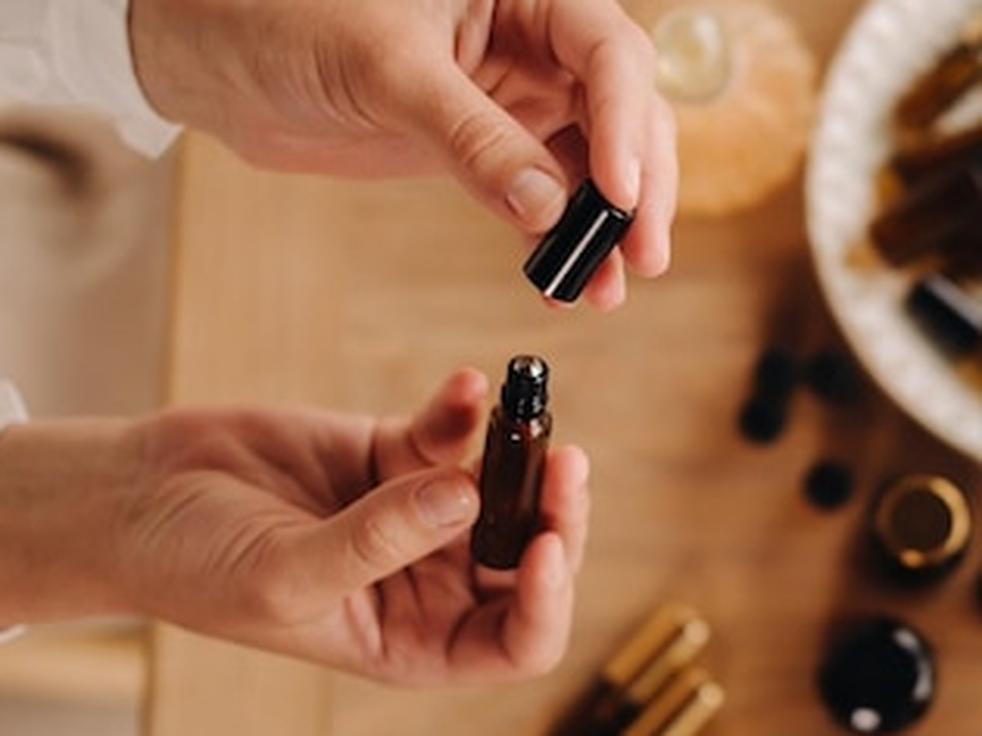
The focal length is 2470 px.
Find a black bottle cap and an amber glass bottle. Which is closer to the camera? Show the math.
Black bottle cap: at (877, 678), depth ≈ 75.7 cm
Amber glass bottle: at (512, 466), depth ≈ 66.0 cm
Comparison: 66.0 < 75.7
Closer to the camera: amber glass bottle
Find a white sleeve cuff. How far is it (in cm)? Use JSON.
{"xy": [107, 1], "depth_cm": 71.7}
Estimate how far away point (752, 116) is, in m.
0.785
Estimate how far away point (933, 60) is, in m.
0.793
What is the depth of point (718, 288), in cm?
79.3
